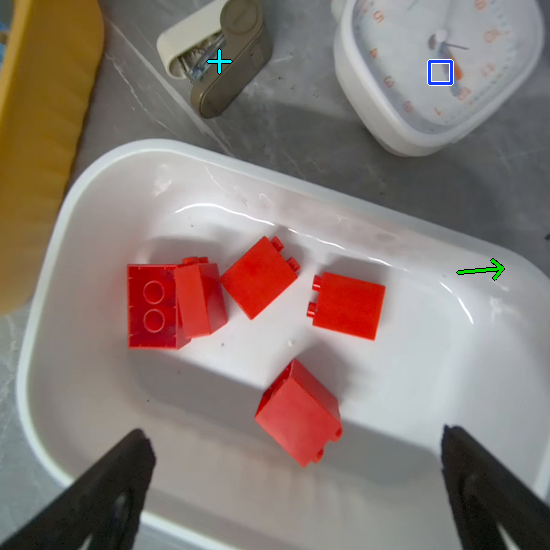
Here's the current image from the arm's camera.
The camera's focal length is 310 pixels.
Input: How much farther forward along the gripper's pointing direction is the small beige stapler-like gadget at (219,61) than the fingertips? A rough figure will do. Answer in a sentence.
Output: Along the tool axis, the small beige stapler-like gadget at (219,61) sits beyond the tool tip by 0.15 meters.
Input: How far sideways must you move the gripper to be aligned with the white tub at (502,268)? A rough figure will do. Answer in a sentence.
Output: The lateral shift required before the jaws line up with the white tub at (502,268) is 0.10 meters to the right.
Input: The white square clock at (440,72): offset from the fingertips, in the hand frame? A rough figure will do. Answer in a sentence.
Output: To touch the white square clock at (440,72), the robot must shift its gripper 0.08 meters to the right, 0.10 meters up and 0.13 meters forward.
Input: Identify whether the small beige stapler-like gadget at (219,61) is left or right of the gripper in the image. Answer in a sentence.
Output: For alignment with the small beige stapler-like gadget at (219,61), the direction of travel is left.
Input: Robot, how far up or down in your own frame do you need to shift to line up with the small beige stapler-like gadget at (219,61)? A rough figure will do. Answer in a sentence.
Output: To bring the jaws onto the small beige stapler-like gadget at (219,61) vertically in the wrist view, the gripper should travel 0.11 meters up.
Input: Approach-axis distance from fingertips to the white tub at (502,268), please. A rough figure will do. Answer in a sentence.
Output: Along the tool axis, the white tub at (502,268) sits beyond the tool tip by 0.07 meters.
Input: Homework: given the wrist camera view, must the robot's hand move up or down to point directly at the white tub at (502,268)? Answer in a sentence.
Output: Per the wrist feed, pointing the jaws at the white tub at (502,268) needs a move up.
